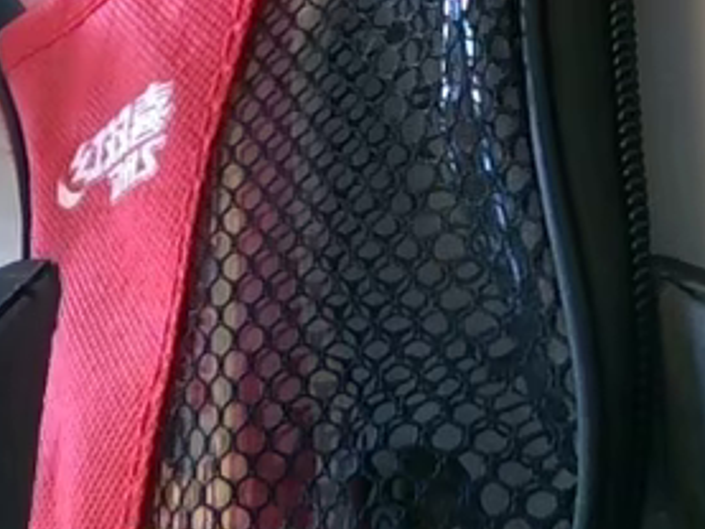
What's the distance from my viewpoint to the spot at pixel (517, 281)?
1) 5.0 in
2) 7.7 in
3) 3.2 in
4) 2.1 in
1
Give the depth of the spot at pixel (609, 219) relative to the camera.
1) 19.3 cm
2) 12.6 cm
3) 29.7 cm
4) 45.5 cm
2
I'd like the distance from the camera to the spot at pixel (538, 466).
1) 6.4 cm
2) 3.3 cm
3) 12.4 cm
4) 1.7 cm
3
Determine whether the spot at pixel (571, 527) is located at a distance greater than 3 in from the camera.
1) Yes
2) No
1
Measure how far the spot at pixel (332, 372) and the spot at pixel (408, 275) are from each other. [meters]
0.017 m
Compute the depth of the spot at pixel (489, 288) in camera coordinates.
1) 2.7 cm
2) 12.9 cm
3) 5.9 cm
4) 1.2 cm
2
